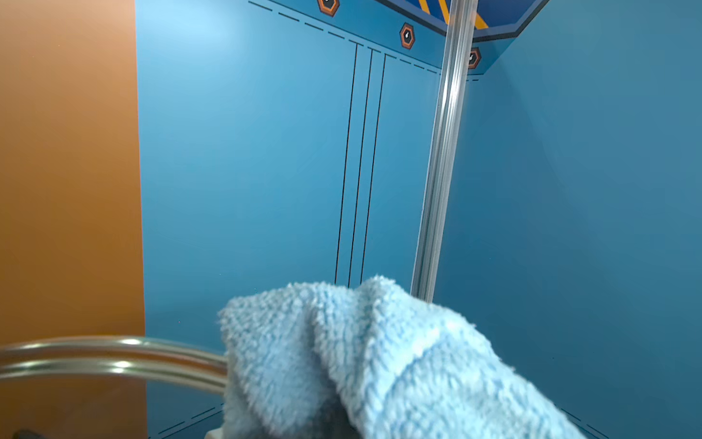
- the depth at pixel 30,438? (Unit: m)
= 0.206
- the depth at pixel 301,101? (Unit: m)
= 0.530
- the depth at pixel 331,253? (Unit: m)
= 0.648
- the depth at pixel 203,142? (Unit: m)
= 0.456
